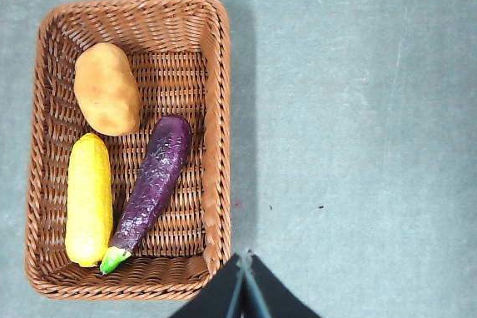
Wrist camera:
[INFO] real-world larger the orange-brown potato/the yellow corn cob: The yellow corn cob
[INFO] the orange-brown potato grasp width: 5.8 cm
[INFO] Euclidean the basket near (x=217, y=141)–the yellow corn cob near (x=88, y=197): 13.6 cm
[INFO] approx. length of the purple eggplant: 15.1 cm
